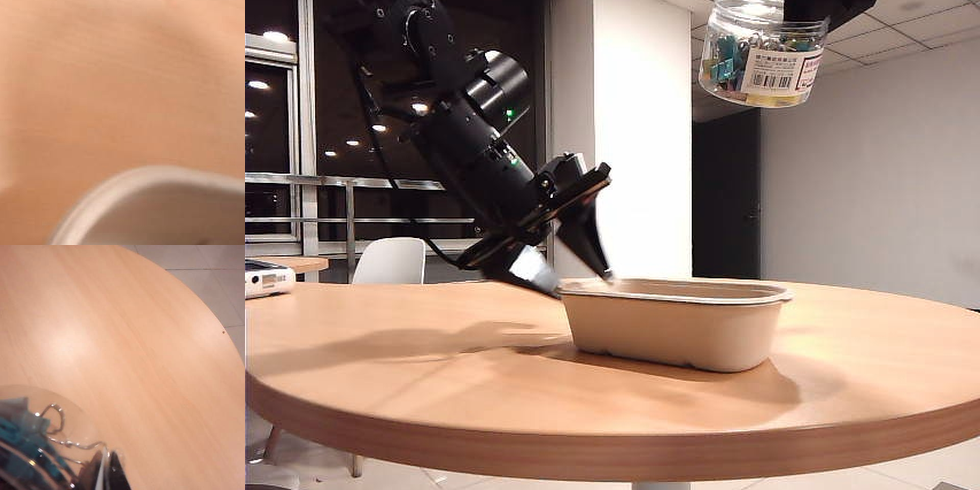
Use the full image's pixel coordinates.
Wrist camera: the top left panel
Let me know the depth of the surface at [212, 139]. Round it.

0.20 m

Estimate the real-world distance between the surface at [165, 158] and the surface at [212, 139]. Round it.

0.03 m

the surface at [29, 180] further from lens than the surface at [222, 35]
Answer yes or no.

no

Say the depth of the surface at [47, 3]. Round it.

0.17 m

